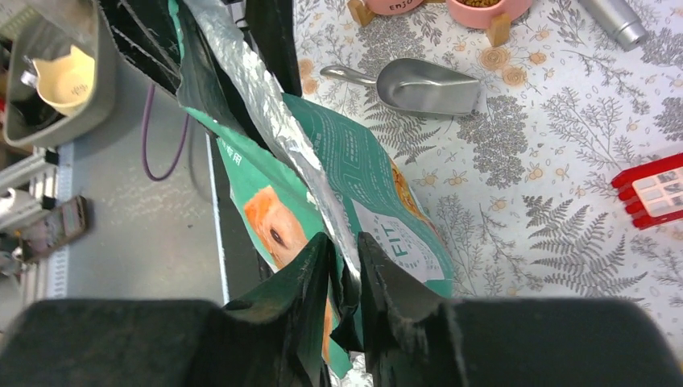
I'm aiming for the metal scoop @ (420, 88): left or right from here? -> right
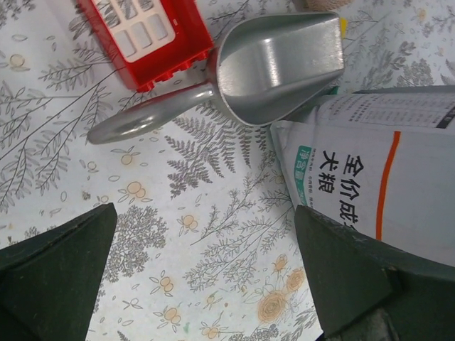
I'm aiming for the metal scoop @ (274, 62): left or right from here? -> right
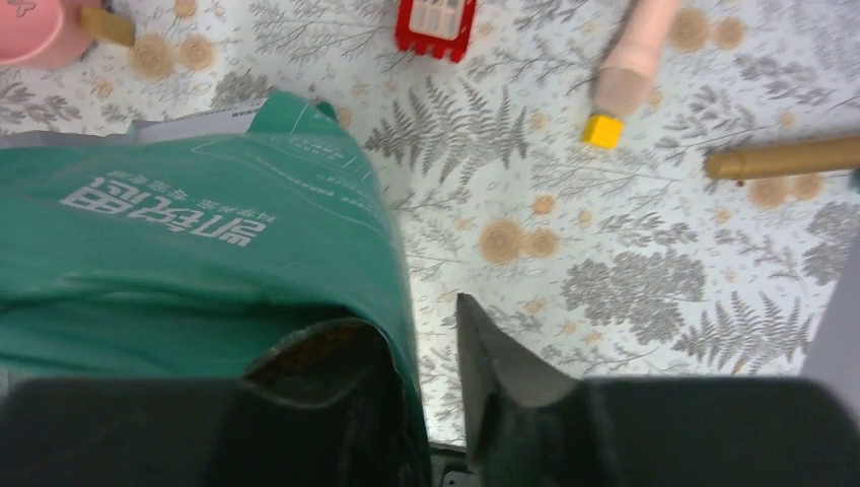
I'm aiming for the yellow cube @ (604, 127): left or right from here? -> right
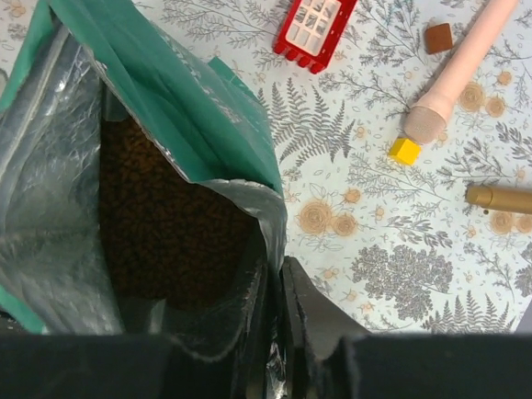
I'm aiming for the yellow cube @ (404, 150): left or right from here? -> right
